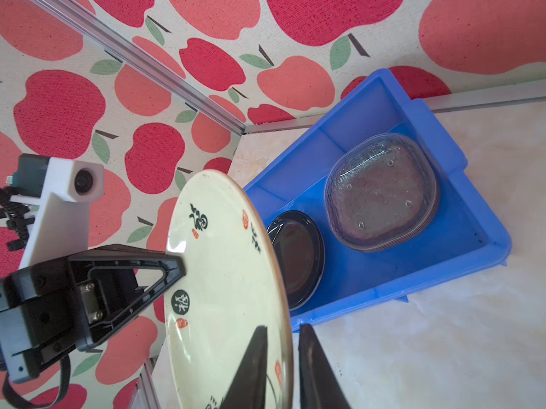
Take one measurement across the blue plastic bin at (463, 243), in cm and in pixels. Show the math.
Real span ≈ 24.1 cm
Edge pixels: (333, 108), (406, 295)
Apparent span = √((406 - 333)² + (295 - 108)²) = 201 px
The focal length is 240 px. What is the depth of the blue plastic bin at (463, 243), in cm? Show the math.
Depth = focal length · real span / apparent span = 240 · 24.1 / 201 = 28.8 cm
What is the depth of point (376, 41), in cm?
32.7
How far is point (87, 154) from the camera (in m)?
0.57
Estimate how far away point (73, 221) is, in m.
0.20
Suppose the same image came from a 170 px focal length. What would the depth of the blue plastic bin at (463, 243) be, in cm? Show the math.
Depth = focal length · real span / apparent span = 170 · 24.1 / 201 = 20.4 cm
